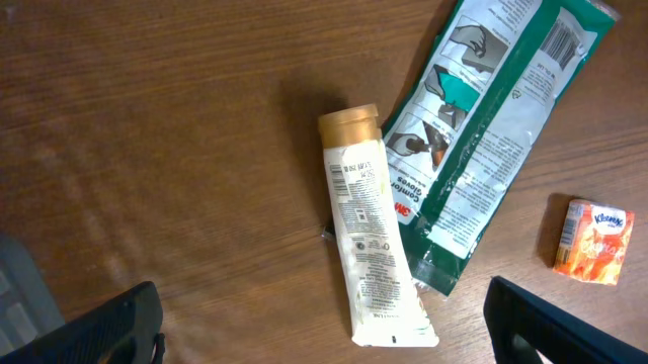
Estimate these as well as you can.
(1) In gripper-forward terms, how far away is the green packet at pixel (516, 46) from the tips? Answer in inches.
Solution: 9.5in
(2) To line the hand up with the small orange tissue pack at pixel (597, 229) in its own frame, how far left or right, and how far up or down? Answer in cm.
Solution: right 26.1cm, down 10.5cm
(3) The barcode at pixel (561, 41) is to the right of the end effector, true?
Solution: yep
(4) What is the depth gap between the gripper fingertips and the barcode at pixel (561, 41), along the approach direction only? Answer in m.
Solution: 0.251m
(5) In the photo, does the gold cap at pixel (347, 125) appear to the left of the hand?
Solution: nope
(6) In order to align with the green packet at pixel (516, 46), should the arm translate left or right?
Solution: right
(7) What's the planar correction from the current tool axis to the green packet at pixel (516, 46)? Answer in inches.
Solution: right 6.7in, up 2.1in
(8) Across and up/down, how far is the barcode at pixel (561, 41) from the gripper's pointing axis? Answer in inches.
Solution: right 8.4in, up 2.3in
